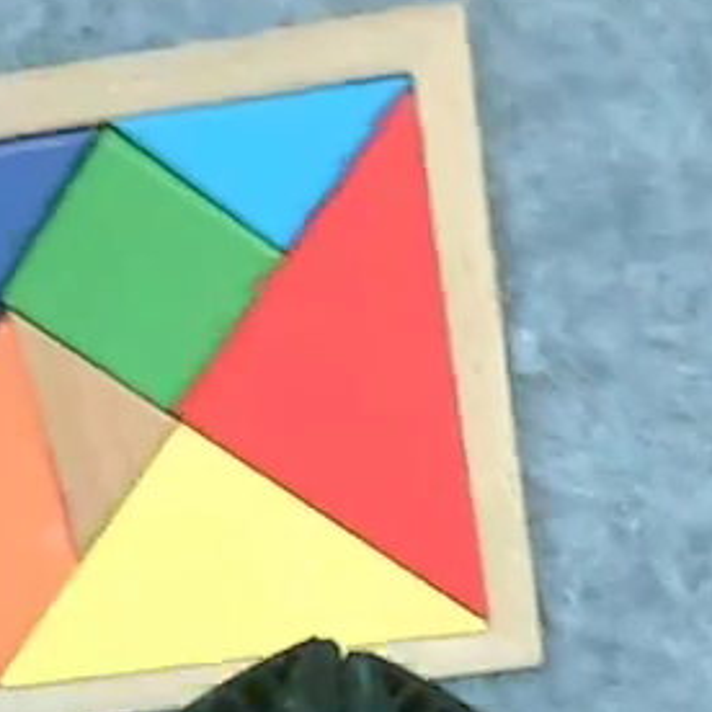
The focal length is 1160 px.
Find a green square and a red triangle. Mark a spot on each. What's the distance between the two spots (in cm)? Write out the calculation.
Green square: pixel (143, 267), depth ~ 19.3 cm
Red triangle: pixel (349, 367), depth ~ 19.9 cm
Difference across the image ~ 3.8 cm
Depth difference = 19.9 - 19.3 = 0.6 cm
Total distance = sqrt(difference across the image**2 + depth difference**2) = sqrt(3.8**2 + 0.6**2) = 3.8 cm
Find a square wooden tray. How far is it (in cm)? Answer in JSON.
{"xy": [491, 303], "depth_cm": 19.5}
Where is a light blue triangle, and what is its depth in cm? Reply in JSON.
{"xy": [272, 148], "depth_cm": 18.6}
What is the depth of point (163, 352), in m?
0.199
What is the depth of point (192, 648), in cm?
22.1
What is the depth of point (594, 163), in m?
0.193
